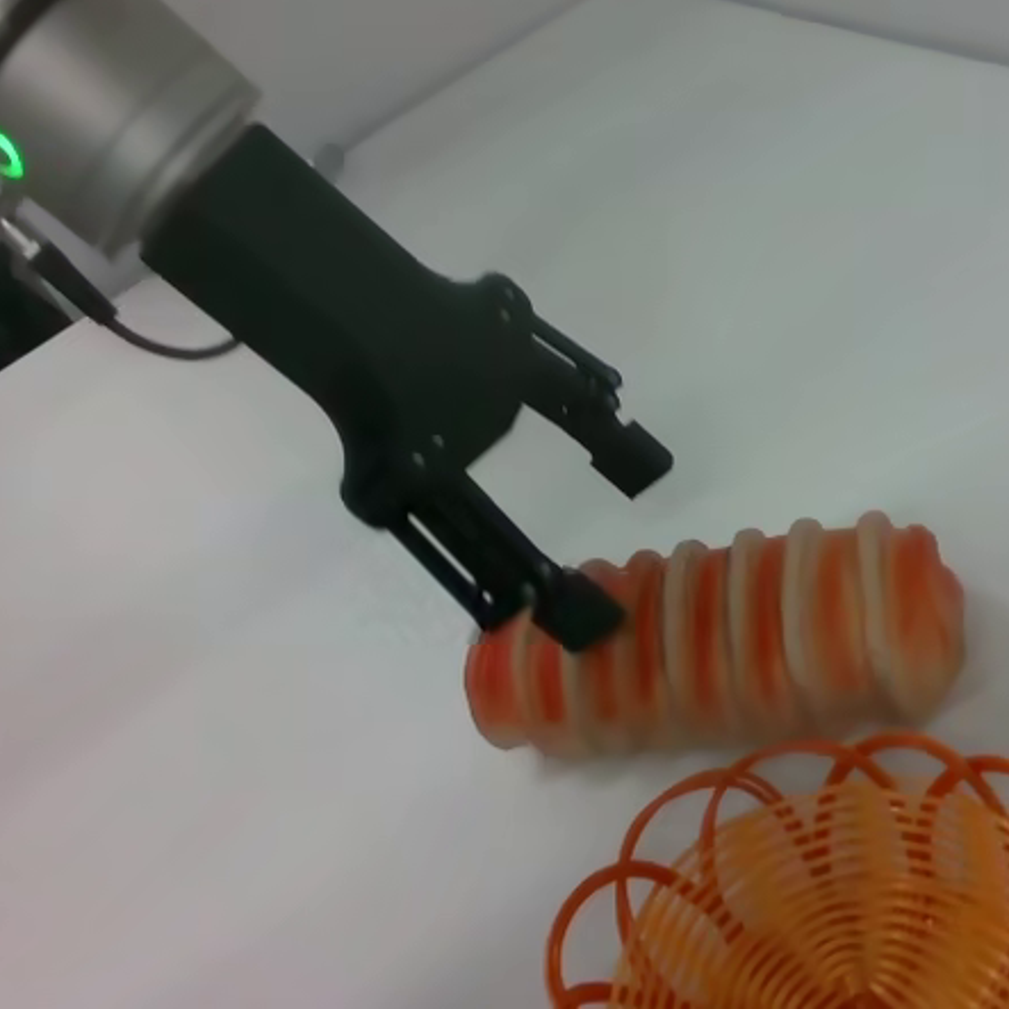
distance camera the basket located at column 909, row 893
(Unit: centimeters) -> 31 centimeters
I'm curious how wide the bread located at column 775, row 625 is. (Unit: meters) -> 0.06 meters
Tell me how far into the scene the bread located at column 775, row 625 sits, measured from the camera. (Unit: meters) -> 0.35 meters
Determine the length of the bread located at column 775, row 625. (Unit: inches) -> 5 inches
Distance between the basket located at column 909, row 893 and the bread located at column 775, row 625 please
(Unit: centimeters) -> 7 centimeters
